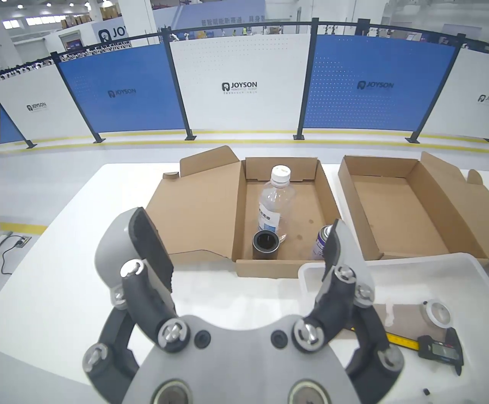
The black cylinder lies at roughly 0.352 meters from the camera.
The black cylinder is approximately 0.049 meters in width.
